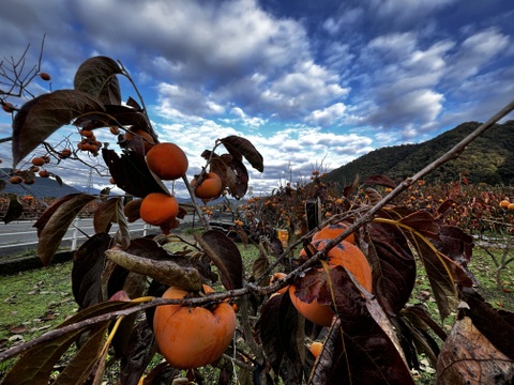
> Depth to the green leaf at pixel (47,118), please. Answer in mm. Tell me briefly.
333 millimetres or so.
> Depth to the dark red leaf at pixel (391,266), please. Answer in mm. Tell me briefly.
335 millimetres or so.
> Depth to the ripe persimmon at pixel (334,260), please. Answer in mm. Tell me briefly.
314 millimetres or so.
> Depth to the brown dried leaf at pixel (159,270), please. Answer in mm. Tell me briefly.
279 millimetres or so.
> Depth to pixel (195,325), please. Answer in mm. Tell me briefly.
312 millimetres or so.
> Depth to pixel (378,270), please. Answer in mm. Tell me briefly.
335 millimetres or so.
> What is the distance between the camera and pixel (378,259), in mm? Tell me briefly.
Approximately 339 millimetres.
